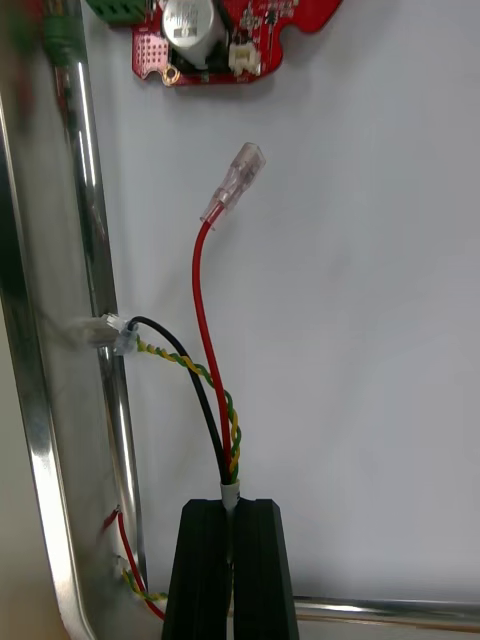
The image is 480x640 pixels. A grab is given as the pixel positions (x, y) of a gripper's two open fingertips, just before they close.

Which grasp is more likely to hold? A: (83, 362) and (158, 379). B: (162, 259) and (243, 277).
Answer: B

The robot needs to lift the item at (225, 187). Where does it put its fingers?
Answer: [[167, 246], [241, 257]]

